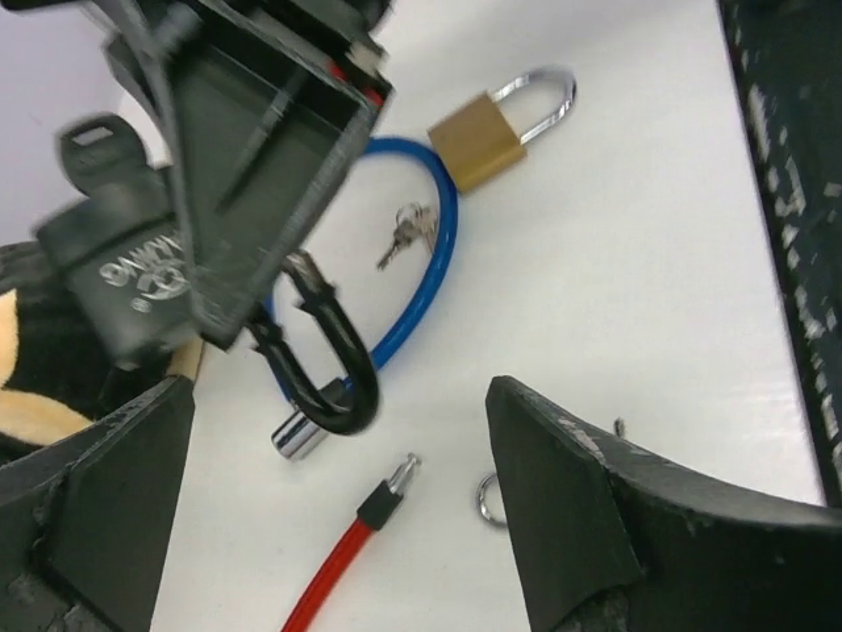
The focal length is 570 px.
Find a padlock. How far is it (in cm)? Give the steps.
Position in the image: (476, 141)
Edges: (443, 163), (575, 81)
Span in pixels = √((575 − 443)² + (163 − 81)²) = 155 px
Real span ≈ 10.0 cm
Distance from the camera = focal length × real span ÷ span in pixels = 570 × 10.0 ÷ 155 = 36.8 cm
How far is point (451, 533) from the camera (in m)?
0.31
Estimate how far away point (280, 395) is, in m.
0.42
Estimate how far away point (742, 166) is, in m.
0.30
